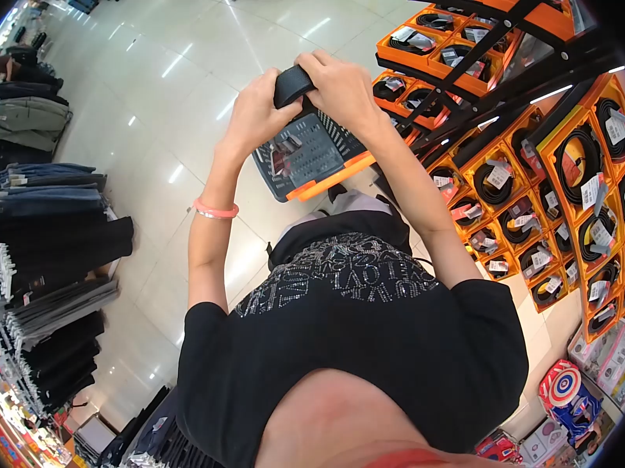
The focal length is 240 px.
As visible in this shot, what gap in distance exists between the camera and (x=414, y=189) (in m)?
0.30

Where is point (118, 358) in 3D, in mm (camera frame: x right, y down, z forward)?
(-1931, 1254, 1573)

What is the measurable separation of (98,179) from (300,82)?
1.79m

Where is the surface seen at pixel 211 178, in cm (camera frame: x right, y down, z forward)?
(-13.6, -7.7, 30.1)

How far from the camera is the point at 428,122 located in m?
0.60

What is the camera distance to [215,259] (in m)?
0.35

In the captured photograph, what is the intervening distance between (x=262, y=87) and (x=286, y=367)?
0.29 meters

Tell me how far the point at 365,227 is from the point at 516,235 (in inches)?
18.74

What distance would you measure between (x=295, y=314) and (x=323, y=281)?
0.169 feet

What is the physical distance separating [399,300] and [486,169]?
0.49m

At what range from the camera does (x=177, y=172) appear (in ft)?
4.35

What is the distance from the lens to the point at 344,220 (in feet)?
1.53

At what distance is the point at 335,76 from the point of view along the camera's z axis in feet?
0.75

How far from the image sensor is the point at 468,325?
0.570 feet

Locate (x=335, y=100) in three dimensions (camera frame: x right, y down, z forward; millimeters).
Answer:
(28, -156, 250)

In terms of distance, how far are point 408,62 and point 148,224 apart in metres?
1.68

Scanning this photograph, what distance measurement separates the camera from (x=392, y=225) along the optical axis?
47.2 centimetres

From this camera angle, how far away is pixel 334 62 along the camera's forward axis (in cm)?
22.3
